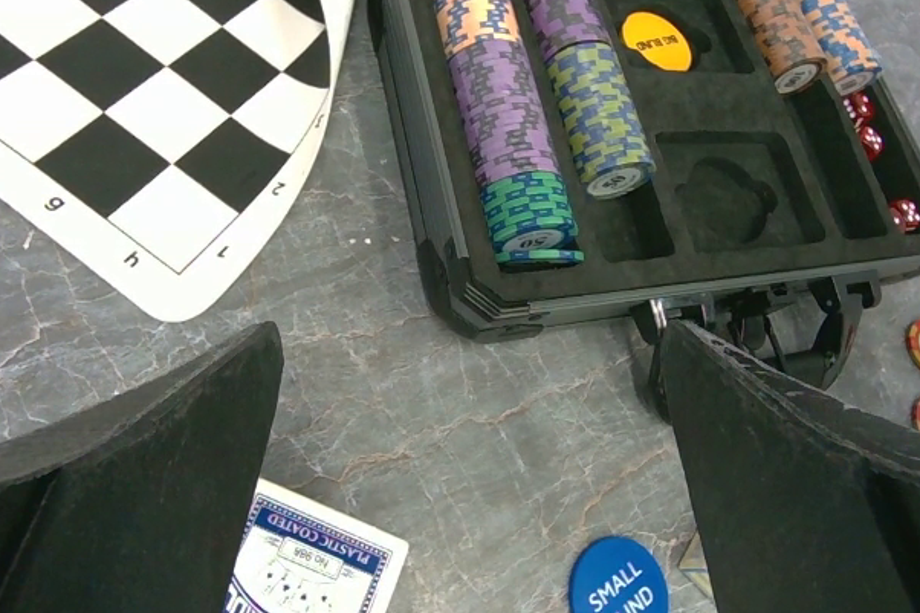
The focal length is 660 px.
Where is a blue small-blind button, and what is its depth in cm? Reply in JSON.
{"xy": [618, 584], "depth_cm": 28.8}
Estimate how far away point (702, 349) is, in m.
0.124
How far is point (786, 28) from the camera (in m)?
0.390
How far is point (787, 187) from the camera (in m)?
0.370
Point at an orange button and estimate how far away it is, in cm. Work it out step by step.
Position in the image: (657, 40)
Endpoints: (625, 18), (692, 64)
Span in pixels = √((692 − 625)² + (64 − 18)²) = 81 px
Physical span ≈ 4.9 cm
Distance = focal length × physical span / span in pixels = 660 × 4.9 / 81 = 39.9 cm
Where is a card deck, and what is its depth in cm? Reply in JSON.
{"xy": [310, 577], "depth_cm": 23.3}
